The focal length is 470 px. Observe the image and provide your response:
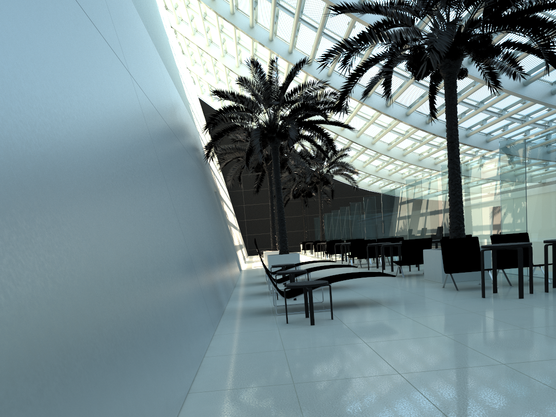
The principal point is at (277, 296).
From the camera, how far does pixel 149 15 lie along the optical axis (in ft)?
38.8

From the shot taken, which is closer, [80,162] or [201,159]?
[80,162]

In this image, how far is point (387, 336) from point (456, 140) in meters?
6.29

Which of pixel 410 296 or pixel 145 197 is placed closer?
pixel 145 197

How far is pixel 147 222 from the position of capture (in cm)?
405

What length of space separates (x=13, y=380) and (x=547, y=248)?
741 centimetres

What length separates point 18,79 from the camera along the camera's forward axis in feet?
7.19

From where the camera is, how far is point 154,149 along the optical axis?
5723 mm

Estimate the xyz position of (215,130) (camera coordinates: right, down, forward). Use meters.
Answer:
(-5.06, -13.56, 38.53)

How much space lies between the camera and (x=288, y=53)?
2026 centimetres

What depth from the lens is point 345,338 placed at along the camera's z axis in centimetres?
505

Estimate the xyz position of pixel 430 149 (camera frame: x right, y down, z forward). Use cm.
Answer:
(826, -795, 2560)

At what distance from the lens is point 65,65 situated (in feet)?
9.99

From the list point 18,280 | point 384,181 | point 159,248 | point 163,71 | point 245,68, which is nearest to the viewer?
point 18,280

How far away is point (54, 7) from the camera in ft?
10.5

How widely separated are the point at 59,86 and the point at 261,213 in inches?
1463

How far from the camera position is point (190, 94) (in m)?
23.2

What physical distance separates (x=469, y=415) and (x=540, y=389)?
0.68 metres

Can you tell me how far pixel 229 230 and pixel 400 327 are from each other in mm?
14557

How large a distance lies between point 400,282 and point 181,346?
7218mm

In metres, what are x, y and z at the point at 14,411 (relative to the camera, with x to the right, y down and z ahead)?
(-0.77, 0.34, 1.39)

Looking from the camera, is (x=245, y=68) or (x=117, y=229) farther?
(x=245, y=68)

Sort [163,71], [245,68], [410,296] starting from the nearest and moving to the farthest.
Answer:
[410,296] < [163,71] < [245,68]
